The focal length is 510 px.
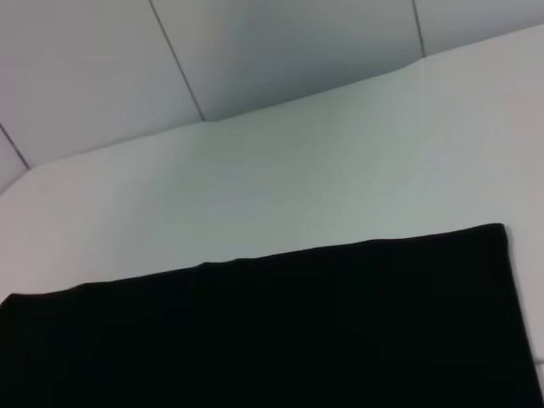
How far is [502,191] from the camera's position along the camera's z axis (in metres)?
0.456

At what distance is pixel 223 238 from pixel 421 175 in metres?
0.218

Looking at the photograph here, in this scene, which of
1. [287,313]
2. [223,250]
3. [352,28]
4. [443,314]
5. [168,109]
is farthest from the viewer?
[168,109]

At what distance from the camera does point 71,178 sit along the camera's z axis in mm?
933

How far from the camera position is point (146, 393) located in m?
0.398

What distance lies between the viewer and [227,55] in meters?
0.860

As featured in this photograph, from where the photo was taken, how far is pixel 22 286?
0.636m

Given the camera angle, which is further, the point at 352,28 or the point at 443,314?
the point at 352,28

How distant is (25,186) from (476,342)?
90.4cm

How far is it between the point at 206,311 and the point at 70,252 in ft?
0.970

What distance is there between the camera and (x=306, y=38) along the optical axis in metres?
0.821

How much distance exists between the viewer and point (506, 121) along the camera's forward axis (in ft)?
1.836

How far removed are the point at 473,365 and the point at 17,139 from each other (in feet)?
3.222

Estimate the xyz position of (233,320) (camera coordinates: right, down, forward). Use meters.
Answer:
(-0.037, 0.097, 0.435)

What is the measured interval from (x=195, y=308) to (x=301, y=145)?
310mm

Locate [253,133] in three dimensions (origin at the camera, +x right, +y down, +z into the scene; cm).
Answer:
(-3.6, -11.1, 80.4)

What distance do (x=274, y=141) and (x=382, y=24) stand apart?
0.249 meters

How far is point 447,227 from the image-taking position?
0.441m

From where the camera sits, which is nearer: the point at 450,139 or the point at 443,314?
the point at 443,314

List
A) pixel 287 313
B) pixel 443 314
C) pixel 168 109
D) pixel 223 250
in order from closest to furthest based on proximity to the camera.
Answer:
1. pixel 443 314
2. pixel 287 313
3. pixel 223 250
4. pixel 168 109

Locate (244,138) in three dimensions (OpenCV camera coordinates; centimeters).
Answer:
(-5.1, -10.5, 80.4)

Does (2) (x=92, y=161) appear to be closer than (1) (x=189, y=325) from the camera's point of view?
No

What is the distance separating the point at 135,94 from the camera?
93.2cm
